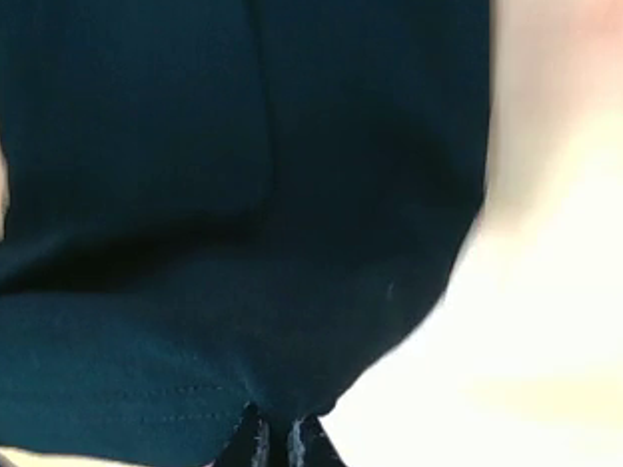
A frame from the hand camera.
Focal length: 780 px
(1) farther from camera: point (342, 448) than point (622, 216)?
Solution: Yes
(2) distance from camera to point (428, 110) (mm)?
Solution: 276 mm
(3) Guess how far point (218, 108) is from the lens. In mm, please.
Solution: 308 mm
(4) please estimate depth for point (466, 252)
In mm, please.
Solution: 284 mm
